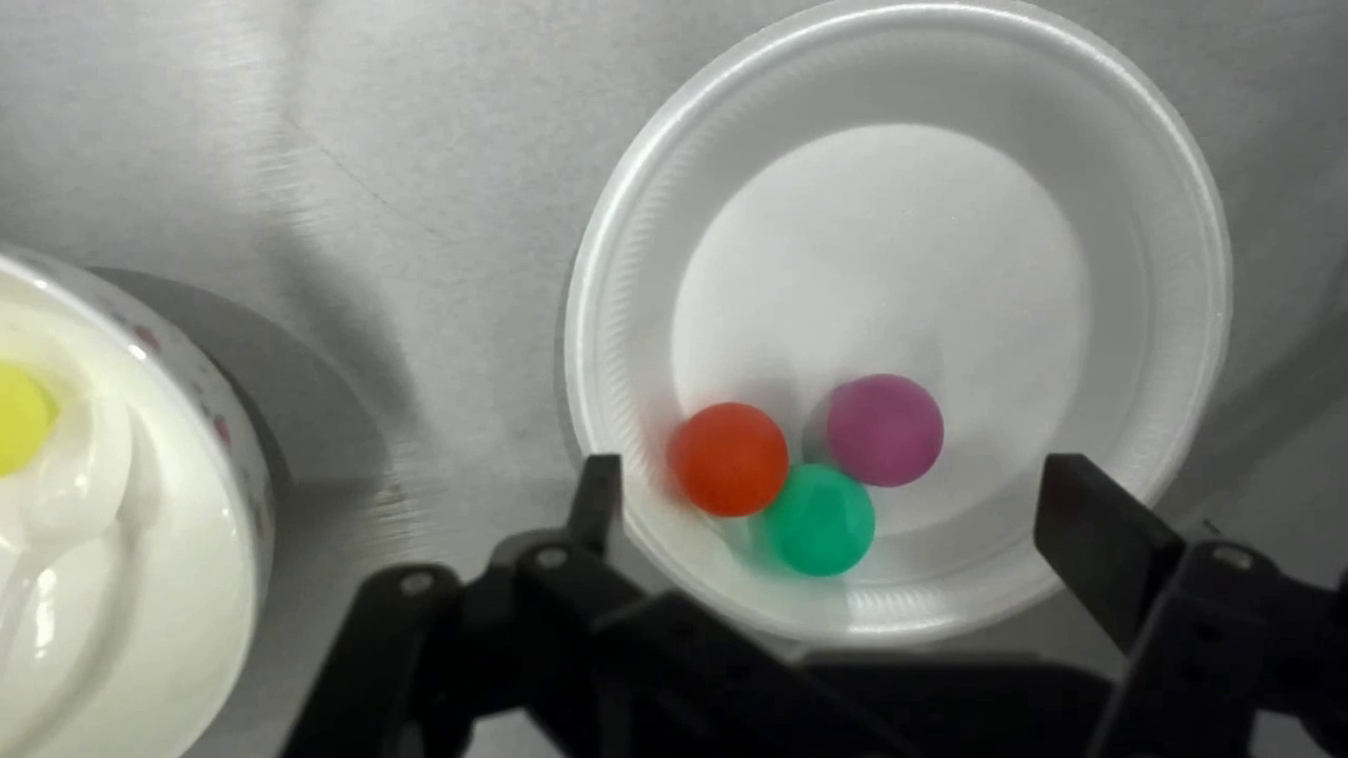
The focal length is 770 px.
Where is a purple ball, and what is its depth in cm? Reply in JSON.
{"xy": [885, 431], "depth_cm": 25.4}
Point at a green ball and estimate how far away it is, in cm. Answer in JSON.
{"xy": [818, 519], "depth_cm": 25.6}
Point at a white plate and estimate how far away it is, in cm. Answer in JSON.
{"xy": [948, 263], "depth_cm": 27.3}
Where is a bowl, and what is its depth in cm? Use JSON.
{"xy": [179, 569], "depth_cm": 27.1}
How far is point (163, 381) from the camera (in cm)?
19.4
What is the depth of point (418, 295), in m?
0.267
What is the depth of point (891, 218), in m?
0.267
